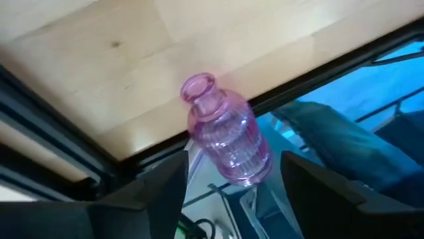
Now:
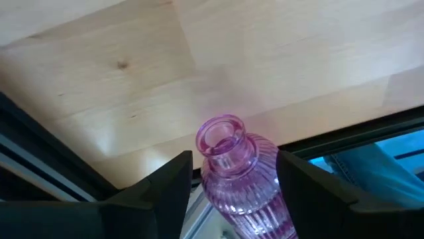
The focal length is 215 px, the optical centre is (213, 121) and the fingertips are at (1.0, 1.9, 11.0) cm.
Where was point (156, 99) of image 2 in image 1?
[143, 70]
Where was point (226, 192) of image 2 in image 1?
[210, 132]
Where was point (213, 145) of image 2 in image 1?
[193, 94]
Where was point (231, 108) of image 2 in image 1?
[204, 70]
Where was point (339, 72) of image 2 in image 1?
[278, 32]
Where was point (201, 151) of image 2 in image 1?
[185, 99]
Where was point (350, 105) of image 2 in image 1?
[290, 59]
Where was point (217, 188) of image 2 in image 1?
[203, 132]
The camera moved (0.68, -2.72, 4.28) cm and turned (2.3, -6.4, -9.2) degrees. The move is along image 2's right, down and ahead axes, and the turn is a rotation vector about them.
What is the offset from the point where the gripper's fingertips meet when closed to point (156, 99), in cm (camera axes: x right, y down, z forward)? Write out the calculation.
Match in image 1: (143, 70)
Lens distortion: small
Without the rotation = (143, 70) rotated by (-2.3, 6.4, 9.2) degrees = (177, 72)
Disparity in y = 72 - 99 = -27 px
Pixels from centre = 72 - 121 = -49 px
Depth = (focal length * move down - pixels from centre * move ahead) / disparity = (215 * (-2.72) - (-49) * 4.28) / (-27) = (-584.8 - (-209.72)) / (-27) = -375.08 / (-27) = 13.9 cm
Right of the camera = (x - centre x) * depth / focal length = (156 - 213) * 13.9 / 215 = -3.7 cm
Down from the camera = (y - centre y) * depth / focal length = (99 - 121) * 13.9 / 215 = -1.4 cm
Offset = (right, down, depth) - fingertips = (-3.7, -1.4, 13.9) - (1.0, 1.9, 11.0) = (-4.7, -3.3, 2.9) cm
Between the fingers? no
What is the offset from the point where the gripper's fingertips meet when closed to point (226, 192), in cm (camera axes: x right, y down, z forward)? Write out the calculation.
Match in image 1: (210, 132)
Lens distortion: small
Without the rotation = (210, 132) rotated by (-2.3, 6.4, 9.2) degrees = (232, 142)
Disparity in y = 142 - 192 = -50 px
Pixels from centre = 142 - 121 = 21 px
Depth = (focal length * move down - pixels from centre * move ahead) / disparity = (215 * (-2.72) - 21 * 4.28) / (-50) = (-584.8 - 89.88) / (-50) = -674.68 / (-50) = 13.5 cm
Right of the camera = (x - centre x) * depth / focal length = (226 - 213) * 13.5 / 215 = 0.8 cm
Down from the camera = (y - centre y) * depth / focal length = (192 - 121) * 13.5 / 215 = 4.5 cm
Offset = (right, down, depth) - fingertips = (0.8, 4.5, 13.5) - (1.0, 1.9, 11.0) = (-0.2, 2.6, 2.5) cm
Between the fingers? no
